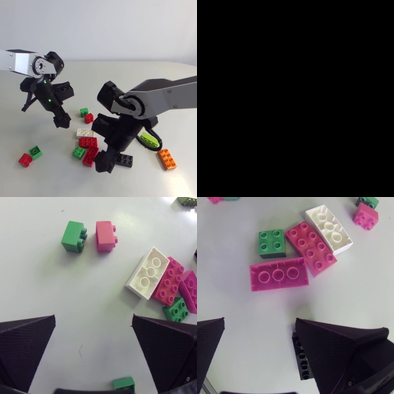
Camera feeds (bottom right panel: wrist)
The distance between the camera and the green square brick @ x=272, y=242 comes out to 5 inches.
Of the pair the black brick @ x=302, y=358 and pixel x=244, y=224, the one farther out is pixel x=244, y=224.
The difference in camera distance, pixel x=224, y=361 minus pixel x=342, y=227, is 1 inch.
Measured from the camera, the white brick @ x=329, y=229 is 5 inches away.
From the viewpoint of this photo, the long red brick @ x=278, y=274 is 5 inches away.
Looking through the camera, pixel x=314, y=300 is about 6 inches away.
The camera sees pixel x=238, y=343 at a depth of 6 inches.
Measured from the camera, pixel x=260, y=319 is 6 inches away.
